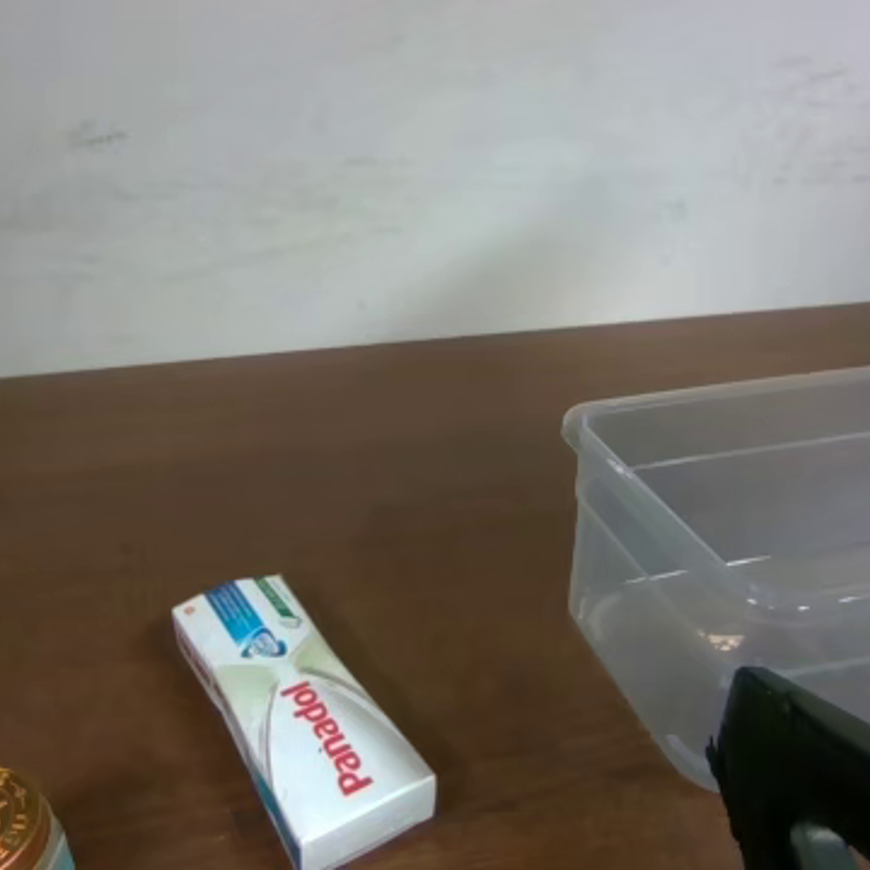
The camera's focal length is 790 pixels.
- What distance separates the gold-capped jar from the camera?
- approx. 21.0 cm
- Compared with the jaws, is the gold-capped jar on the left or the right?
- left
